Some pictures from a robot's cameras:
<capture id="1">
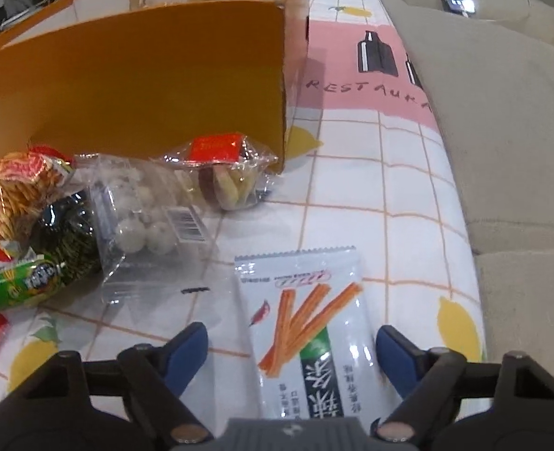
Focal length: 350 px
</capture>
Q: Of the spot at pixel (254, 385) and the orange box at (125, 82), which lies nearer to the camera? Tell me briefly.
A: Closer: the spot at pixel (254, 385)
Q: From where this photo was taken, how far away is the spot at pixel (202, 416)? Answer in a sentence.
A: The depth is 5.2 inches.
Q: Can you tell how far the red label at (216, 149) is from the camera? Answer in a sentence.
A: That's 7.1 inches.
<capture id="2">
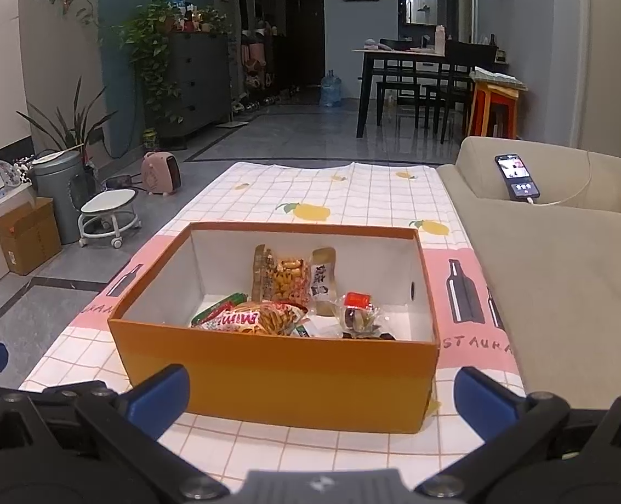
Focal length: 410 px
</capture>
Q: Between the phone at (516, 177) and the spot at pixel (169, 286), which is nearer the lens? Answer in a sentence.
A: That would be the spot at pixel (169, 286).
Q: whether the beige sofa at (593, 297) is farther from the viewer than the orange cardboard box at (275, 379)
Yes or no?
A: Yes
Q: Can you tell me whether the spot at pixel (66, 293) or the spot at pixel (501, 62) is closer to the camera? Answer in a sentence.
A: That's the spot at pixel (66, 293).
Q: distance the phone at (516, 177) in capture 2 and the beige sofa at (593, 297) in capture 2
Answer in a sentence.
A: That's roughly 19.3 inches.
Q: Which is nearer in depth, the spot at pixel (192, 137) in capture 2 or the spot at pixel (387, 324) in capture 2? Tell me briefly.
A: the spot at pixel (387, 324) in capture 2
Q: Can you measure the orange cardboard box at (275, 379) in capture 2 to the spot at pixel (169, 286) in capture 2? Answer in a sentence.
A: They're about 7.9 inches apart.
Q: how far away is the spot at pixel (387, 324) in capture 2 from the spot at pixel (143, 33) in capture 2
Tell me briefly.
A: approx 114.5 inches
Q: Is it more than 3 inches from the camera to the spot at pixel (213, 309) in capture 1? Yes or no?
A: Yes
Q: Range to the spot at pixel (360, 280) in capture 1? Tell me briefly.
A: Depth: 6.5 inches.
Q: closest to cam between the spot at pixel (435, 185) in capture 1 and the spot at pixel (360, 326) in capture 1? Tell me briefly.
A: The spot at pixel (360, 326) in capture 1, it seems.
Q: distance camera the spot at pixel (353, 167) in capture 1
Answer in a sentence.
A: I'd estimate 9.3 inches.
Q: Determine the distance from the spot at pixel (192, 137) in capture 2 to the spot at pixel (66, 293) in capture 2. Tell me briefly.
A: About 97.7 inches.
